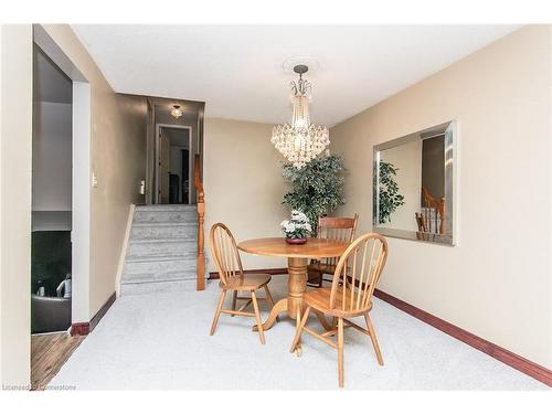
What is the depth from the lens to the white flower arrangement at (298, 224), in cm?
247.7
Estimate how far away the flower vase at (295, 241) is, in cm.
246.5
